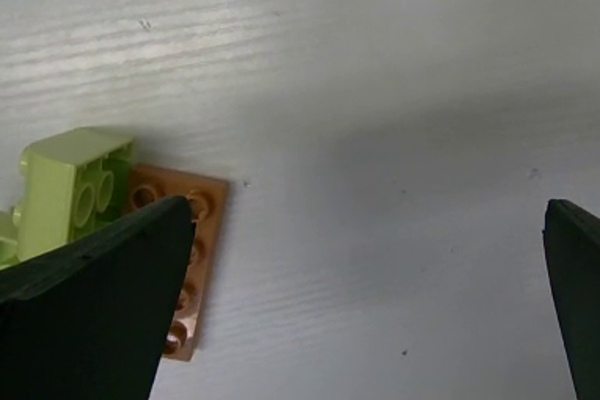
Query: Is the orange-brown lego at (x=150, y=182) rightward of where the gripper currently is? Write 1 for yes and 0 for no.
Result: 0
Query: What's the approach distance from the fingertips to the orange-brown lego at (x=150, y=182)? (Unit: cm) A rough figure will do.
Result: 4 centimetres
